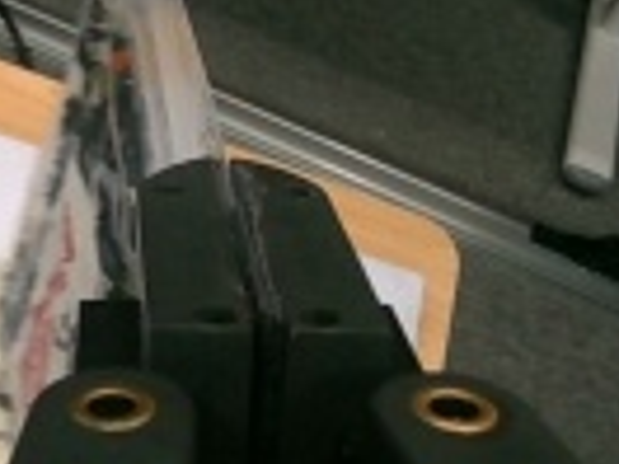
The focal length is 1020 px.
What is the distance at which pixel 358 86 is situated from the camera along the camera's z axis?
1483 mm

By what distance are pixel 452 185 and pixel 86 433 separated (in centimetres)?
137.7

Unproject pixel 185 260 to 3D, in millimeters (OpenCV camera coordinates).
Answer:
(-11, 2, 90)

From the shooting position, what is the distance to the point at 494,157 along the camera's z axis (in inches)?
58.44

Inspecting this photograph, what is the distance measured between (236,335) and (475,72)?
5.030 feet

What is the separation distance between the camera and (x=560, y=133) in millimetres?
1554

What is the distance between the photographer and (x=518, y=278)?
137.6 centimetres

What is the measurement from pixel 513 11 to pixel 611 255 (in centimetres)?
48.7

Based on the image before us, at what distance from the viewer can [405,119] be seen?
1474mm

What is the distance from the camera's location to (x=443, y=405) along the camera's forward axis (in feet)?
0.252

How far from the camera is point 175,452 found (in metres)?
0.068

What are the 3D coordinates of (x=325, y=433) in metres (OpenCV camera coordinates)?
(0.001, 0.016, 0.082)

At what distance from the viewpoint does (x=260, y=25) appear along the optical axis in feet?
4.902

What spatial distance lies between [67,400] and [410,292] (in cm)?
43.1

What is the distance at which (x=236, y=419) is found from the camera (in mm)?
82

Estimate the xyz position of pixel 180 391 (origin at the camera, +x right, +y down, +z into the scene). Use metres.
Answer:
(-0.009, 0.012, 0.074)
